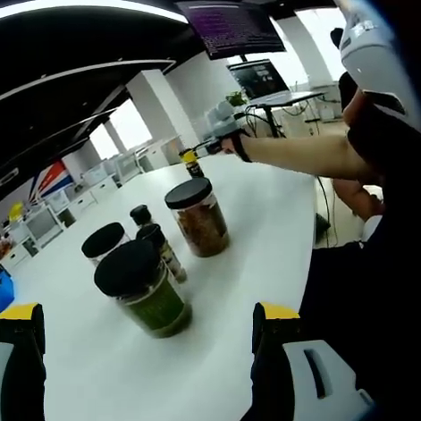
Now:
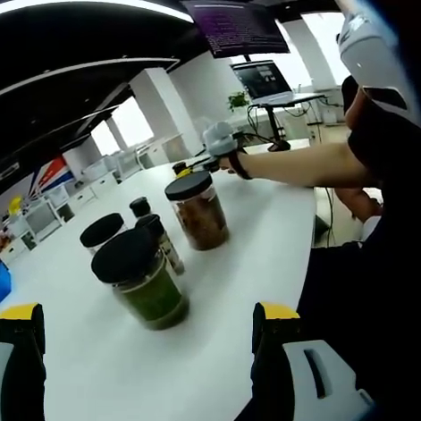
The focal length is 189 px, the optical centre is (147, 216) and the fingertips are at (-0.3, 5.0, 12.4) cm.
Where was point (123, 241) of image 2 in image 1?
[125, 253]
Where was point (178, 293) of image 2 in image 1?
[181, 302]
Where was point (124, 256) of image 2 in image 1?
[127, 268]
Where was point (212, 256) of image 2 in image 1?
[213, 262]
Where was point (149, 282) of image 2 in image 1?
[152, 294]
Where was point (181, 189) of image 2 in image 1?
[182, 197]
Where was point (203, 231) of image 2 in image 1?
[204, 238]
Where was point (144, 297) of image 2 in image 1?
[148, 308]
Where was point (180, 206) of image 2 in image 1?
[180, 215]
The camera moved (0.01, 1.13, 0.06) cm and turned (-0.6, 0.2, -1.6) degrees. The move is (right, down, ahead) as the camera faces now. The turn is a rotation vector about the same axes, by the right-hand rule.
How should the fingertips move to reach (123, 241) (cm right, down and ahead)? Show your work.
In image 1: (125, 253)
Lens distortion: small
Corrected for the turn = (125, 253) rotated by (0.6, -0.2, 1.6) degrees = (123, 250)
Shift in y = 250 − 241 = 9 px, too small to triangulate
Depth by eye ≈ 23.0 cm
Right of the camera = (x − centre x) × depth / focal length = (123 − 147) × 23.0 / 189 = -2.9 cm
Down from the camera = (y − centre y) × depth / focal length = (241 − 216) × 23.0 / 189 = 3.0 cm
Offset = (right, down, depth) − fingertips = (-2.9, 3.0, 23.0) − (-0.3, 5.0, 12.4) = (-2.6, -2.0, 10.6) cm
Is that point where the fingertips would close? no
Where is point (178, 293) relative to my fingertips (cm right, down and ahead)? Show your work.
In image 1: (181, 302)
Lens distortion: small
Corrected for the turn = (181, 302) rotated by (0.6, -0.2, 1.6) degrees = (178, 300)
Shift in y = 300 − 293 = 7 px, too small to triangulate
Depth by eye ≈ 22.4 cm
Right of the camera ≈ 3.9 cm
Down from the camera ≈ 9.8 cm
Offset = (right, down, depth) − fingertips = (3.9, 9.8, 22.4) − (-0.3, 5.0, 12.4) = (4.2, 4.8, 10.0) cm
Is that point where the fingertips would close? no
